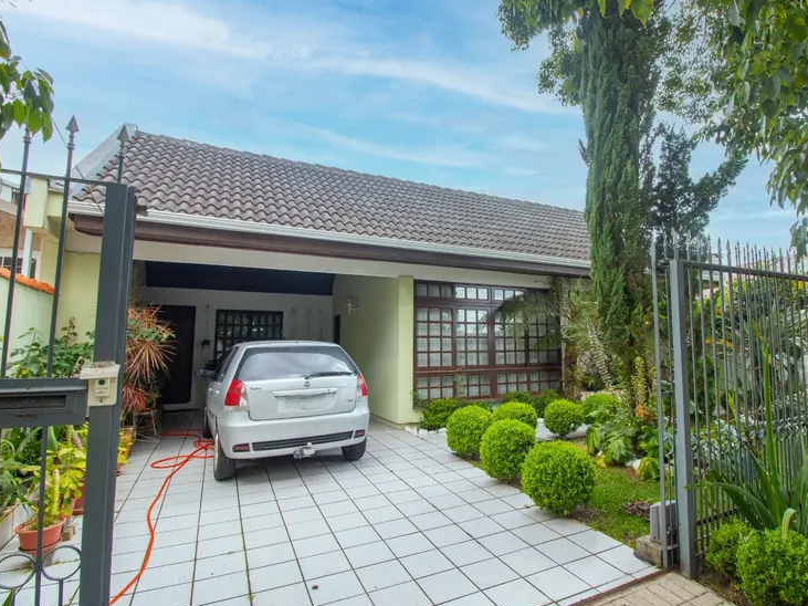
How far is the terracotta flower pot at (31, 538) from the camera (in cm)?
342.5
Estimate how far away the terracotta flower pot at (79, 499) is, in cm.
428.1
